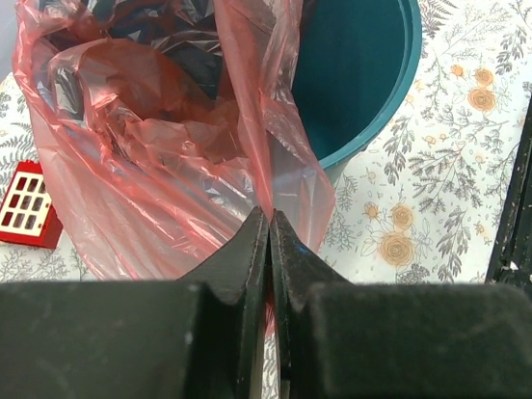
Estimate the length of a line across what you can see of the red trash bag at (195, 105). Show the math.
Actual size ≈ 14.2 cm
Endpoints: (30, 110), (293, 103)
Apparent size = √((293 - 30)² + (110 - 103)²) = 263 px
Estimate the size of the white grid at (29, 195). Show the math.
Actual size ≈ 7.3 cm
Endpoints: (16, 233), (37, 174)
Apparent size = √((37 - 16)² + (233 - 174)²) = 63 px
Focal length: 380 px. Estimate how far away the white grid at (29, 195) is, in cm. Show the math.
Distance from the camera = focal length · actual size / apparent size = 380 · 7.3 / 63 = 44.0 cm
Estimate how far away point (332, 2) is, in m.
0.320
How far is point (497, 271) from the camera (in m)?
0.452
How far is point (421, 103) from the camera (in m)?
0.535
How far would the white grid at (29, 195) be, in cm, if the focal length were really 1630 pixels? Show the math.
Distance from the camera = focal length · actual size / apparent size = 1630 · 7.3 / 63 = 188.9 cm
